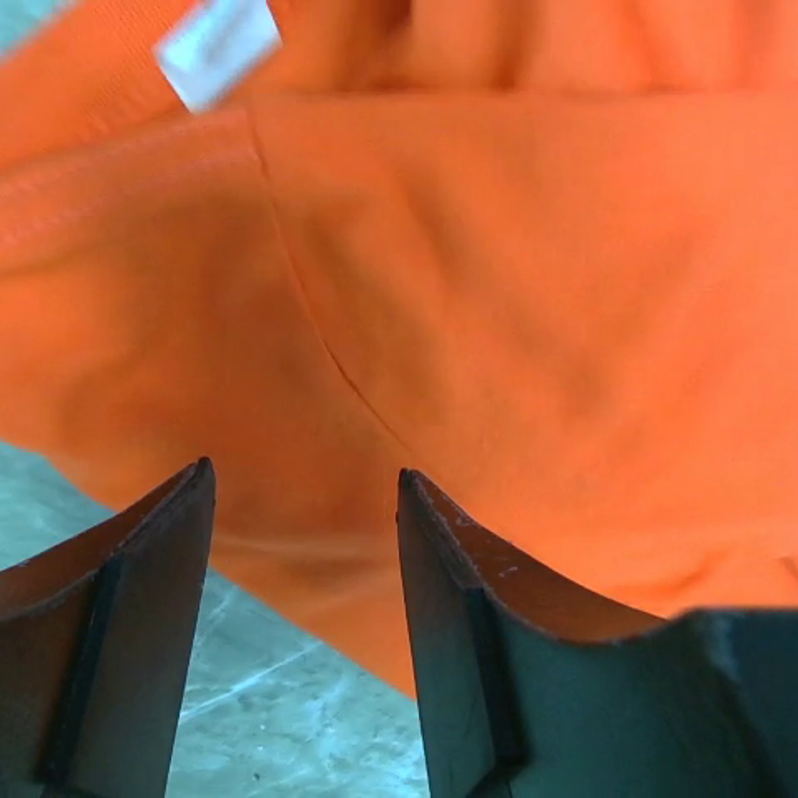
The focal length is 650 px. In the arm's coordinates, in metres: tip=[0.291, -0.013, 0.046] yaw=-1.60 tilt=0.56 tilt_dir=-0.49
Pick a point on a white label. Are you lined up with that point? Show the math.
White label: at (220, 42)
Going straight down, the gripper lands at: (285, 441)
Offset right in the image: about -0.012 m
Offset up in the image: about 0.092 m
Image right, in the arm's axes = (cos(yaw), sin(yaw)) = (cos(-1.60), sin(-1.60)) = (-0.029, -1.000)
Image up, in the arm's axes = (-sin(yaw), cos(yaw)) = (1.000, -0.029)
Move = offset right * image right + offset up * image up = -0.012 * (-0.029, -1.000) + 0.092 * (1.000, -0.029) = (0.092, 0.009) m
New position = tip + move = (0.291, -0.013) + (0.092, 0.009) = (0.383, -0.004) m
Distance to move = sqrt(0.092^2 + 0.009^2) = 0.092 m
Lined up (within 0.02 m)? 0.092 >= 0.02, so no
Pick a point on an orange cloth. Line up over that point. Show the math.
Orange cloth: at (526, 250)
Going straight down, the gripper lands at: (285, 441)
Offset right in the image: about 0.057 m
Offset up in the image: about 0.049 m
Image right, in the arm's axes = (cos(yaw), sin(yaw)) = (cos(-1.60), sin(-1.60)) = (-0.029, -1.000)
Image up, in the arm's axes = (-sin(yaw), cos(yaw)) = (1.000, -0.029)
Move = offset right * image right + offset up * image up = 0.057 * (-0.029, -1.000) + 0.049 * (1.000, -0.029) = (0.047, -0.058) m
New position = tip + move = (0.291, -0.013) + (0.047, -0.058) = (0.338, -0.071) m
Distance to move = sqrt(0.047^2 + (-0.058)^2) = 0.075 m
Lined up before the move (within 0.02 m)? 0.075 >= 0.02, so no
